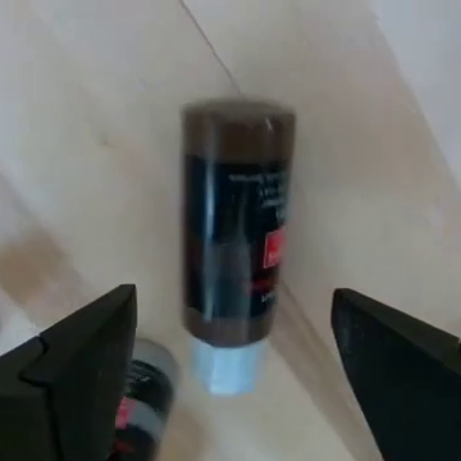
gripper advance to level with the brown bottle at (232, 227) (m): 0.016
